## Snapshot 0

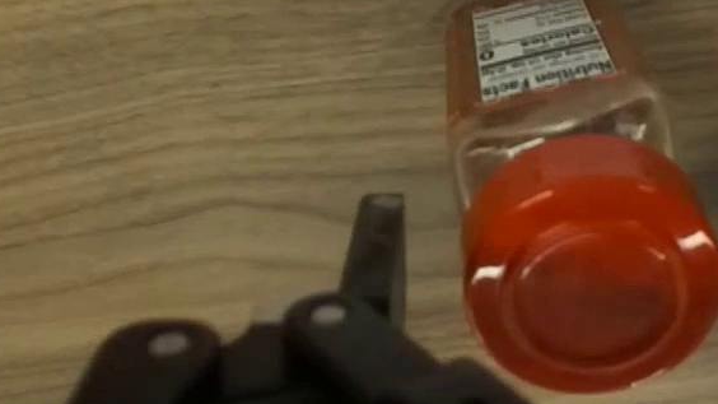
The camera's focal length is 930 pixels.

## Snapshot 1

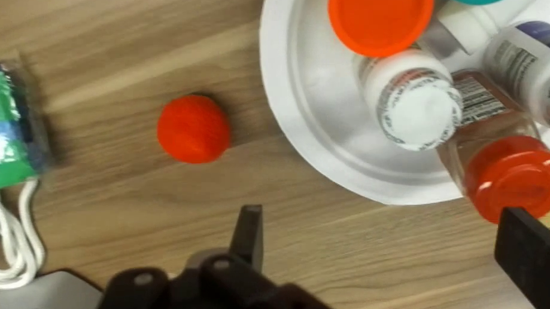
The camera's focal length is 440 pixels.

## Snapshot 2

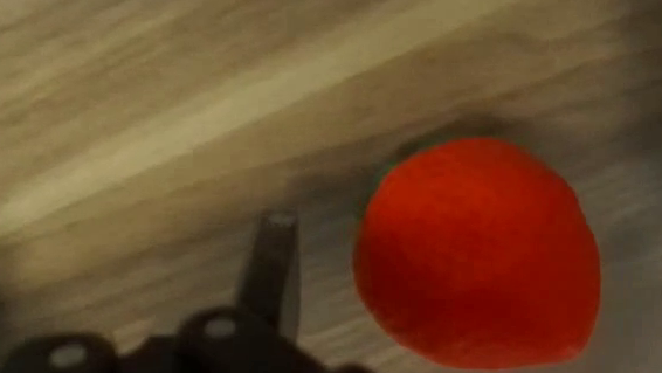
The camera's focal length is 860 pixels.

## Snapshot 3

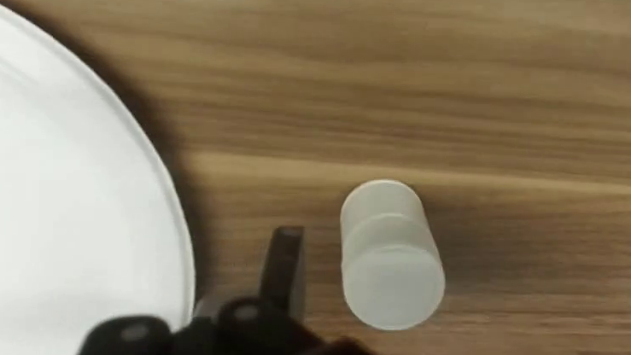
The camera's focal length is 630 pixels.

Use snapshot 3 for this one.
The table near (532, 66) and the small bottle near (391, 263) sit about 3.6 in from each other.
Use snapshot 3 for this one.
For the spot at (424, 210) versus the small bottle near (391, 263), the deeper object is the spot at (424, 210).
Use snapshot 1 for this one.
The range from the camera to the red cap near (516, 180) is 7.8 in.
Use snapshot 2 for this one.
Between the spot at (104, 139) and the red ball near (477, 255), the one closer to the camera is the red ball near (477, 255).
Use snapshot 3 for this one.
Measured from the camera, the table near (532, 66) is 8.7 in away.
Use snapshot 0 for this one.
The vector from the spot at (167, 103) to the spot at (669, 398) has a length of 7.1 in.
